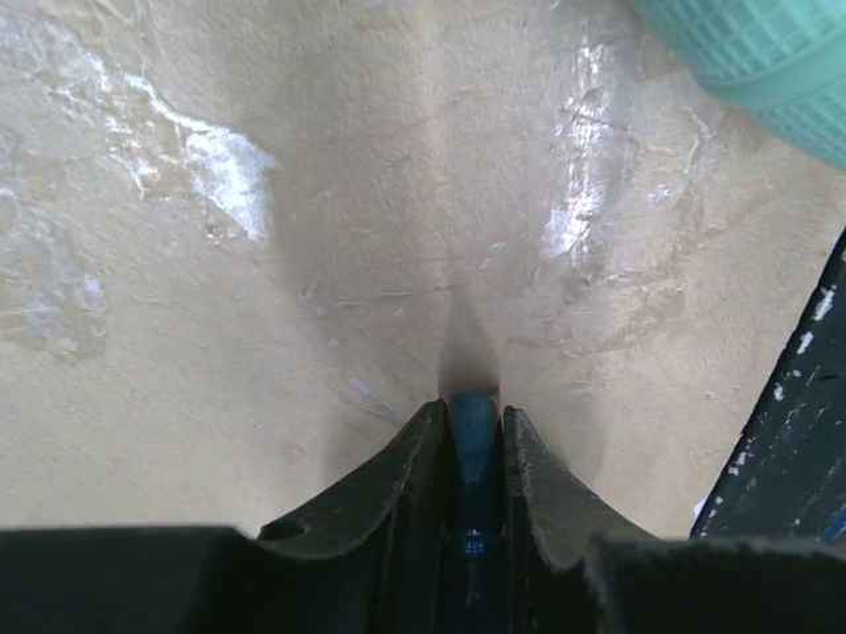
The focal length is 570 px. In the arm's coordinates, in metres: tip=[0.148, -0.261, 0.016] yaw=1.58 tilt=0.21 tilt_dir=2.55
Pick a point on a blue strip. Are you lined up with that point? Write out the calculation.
Blue strip: pixel (471, 428)
Going straight down, the gripper lands at: (475, 414)
Error right in the image ≈ -0.001 m
Error up in the image ≈ 0.000 m
Image right, in the arm's axes = (cos(yaw), sin(yaw)) = (cos(1.58), sin(1.58)) = (-0.009, 1.000)
Image up, in the arm's axes = (-sin(yaw), cos(yaw)) = (-1.000, -0.009)
Move = error right · image right + error up · image up = -0.001 · (-0.009, 1.000) + 0.000 · (-1.000, -0.009) = (0.000, -0.001) m
New position = tip + move = (0.148, -0.261) + (0.000, -0.001) = (0.148, -0.262) m
Distance to move = √(0.000² + (-0.001)²) = 0.001 m
Lined up (within 0.02 m)? 0.001 < 0.02, so yes
